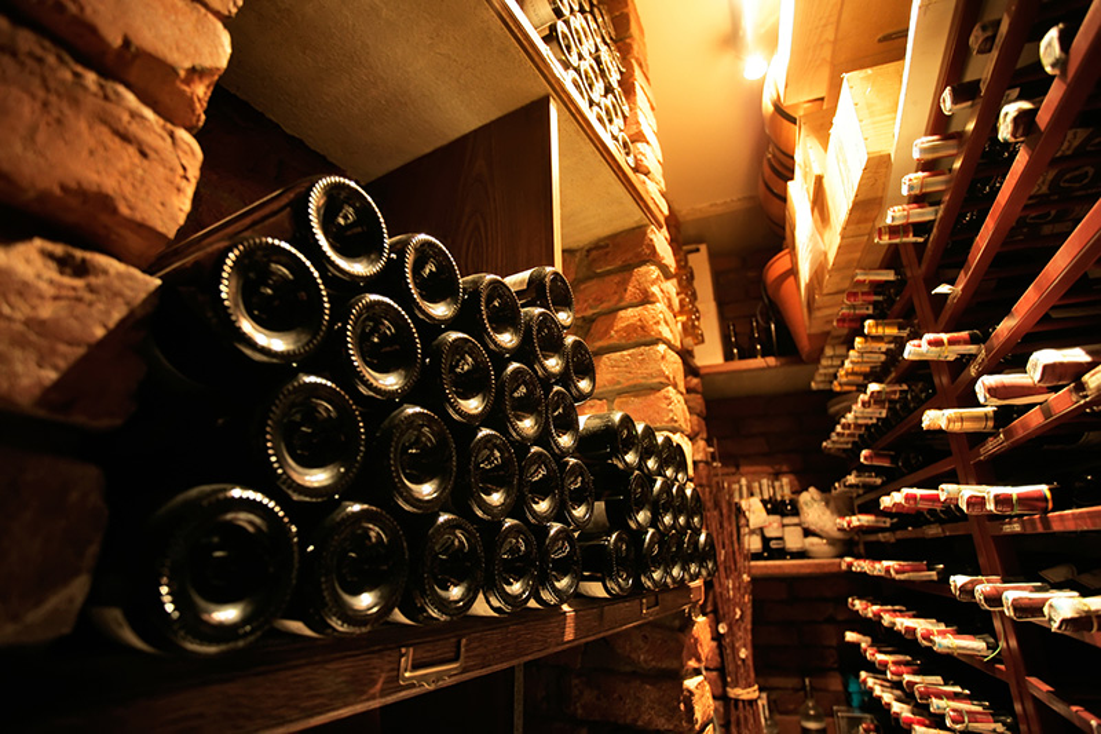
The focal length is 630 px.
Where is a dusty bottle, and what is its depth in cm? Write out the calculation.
Position in the image: (348, 573)
Endpoints: (310, 635), (386, 512)
Span in pixels = sqrt((386 - 310)**2 + (635 - 512)**2) = 145 px
Real span ~ 8.3 cm
Distance = focal length * real span / span in pixels = 630 * 8.3 / 145 = 36.1 cm
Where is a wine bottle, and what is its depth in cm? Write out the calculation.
Position in the image: (197, 572)
Endpoints: (92, 613), (296, 533)
Span in pixels = sqrt((296 - 92)**2 + (613 - 533)**2) = 219 px
Real span ~ 10.6 cm
Distance = focal length * real span / span in pixels = 630 * 10.6 / 219 = 30.5 cm
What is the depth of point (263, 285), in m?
0.364
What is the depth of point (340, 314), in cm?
40.7
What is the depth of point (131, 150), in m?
0.338
